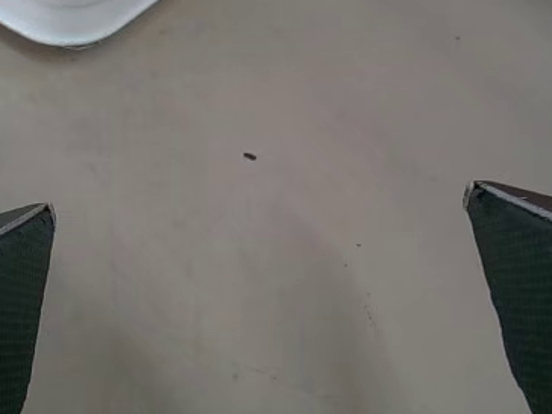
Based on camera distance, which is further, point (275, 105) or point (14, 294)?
point (275, 105)

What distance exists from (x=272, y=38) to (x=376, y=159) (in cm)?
5.4

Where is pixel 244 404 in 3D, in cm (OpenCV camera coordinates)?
(-0.7, 4.1, 12.6)

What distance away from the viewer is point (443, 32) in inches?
8.55

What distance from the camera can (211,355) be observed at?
12.9cm

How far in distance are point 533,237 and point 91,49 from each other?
13.1 cm

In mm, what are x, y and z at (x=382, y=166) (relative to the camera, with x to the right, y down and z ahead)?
(30, -12, 173)

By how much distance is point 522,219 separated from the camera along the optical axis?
88 mm

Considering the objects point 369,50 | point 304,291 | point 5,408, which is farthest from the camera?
point 369,50

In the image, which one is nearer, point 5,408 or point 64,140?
point 5,408

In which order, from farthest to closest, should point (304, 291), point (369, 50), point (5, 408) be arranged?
point (369, 50), point (304, 291), point (5, 408)

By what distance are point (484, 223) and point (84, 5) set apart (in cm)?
11.8

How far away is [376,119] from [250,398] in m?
0.09

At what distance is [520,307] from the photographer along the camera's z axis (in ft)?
0.29

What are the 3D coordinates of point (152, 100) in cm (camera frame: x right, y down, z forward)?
(-3.5, -3.0, 16.4)

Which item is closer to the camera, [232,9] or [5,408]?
[5,408]

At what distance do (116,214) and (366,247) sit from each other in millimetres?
63

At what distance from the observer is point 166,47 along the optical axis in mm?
177

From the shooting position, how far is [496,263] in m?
0.10

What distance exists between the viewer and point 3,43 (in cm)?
16.1

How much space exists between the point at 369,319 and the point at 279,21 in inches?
4.15

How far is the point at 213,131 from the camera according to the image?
0.539 feet

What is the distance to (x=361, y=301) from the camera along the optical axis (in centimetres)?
14.7
